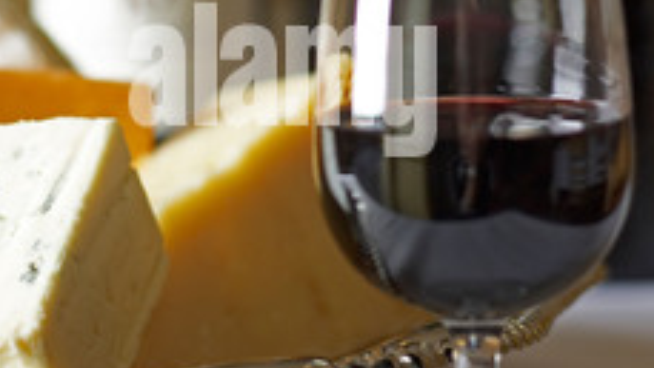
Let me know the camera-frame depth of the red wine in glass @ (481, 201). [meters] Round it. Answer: 0.62 m
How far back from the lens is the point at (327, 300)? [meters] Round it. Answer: 0.70 m
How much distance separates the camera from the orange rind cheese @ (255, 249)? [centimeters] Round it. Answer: 70 cm
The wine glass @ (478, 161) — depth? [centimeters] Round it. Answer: 63 cm
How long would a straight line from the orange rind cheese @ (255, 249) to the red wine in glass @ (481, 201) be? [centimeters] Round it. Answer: 9 cm
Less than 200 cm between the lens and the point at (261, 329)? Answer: Yes
